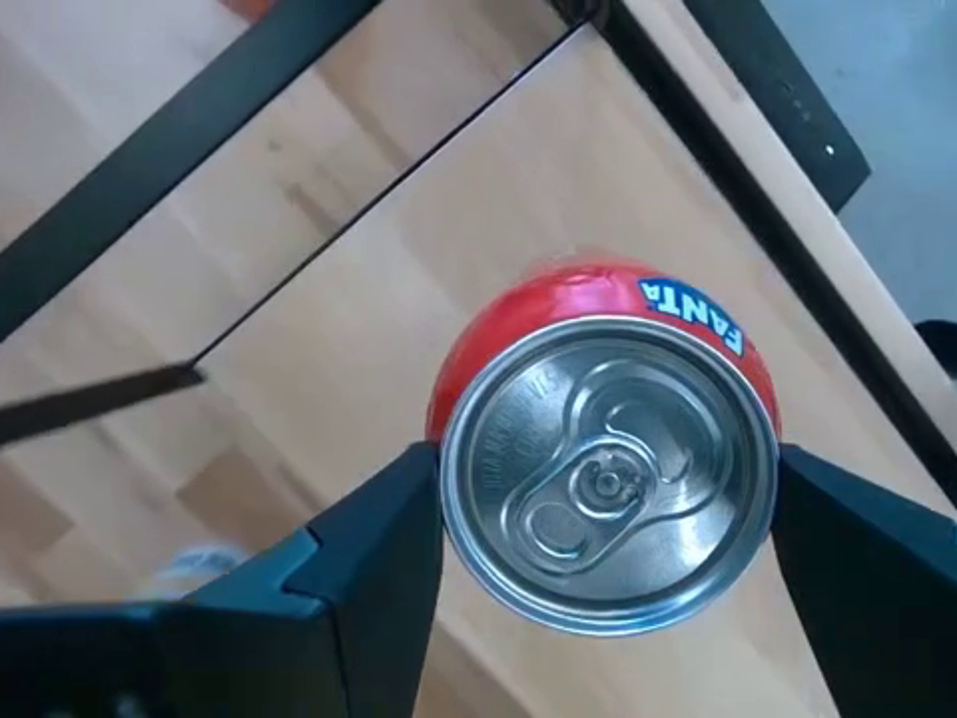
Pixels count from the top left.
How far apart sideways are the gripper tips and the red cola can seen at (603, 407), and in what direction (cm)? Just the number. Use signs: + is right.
-0.4
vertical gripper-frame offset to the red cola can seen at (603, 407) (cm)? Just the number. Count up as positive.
1.5
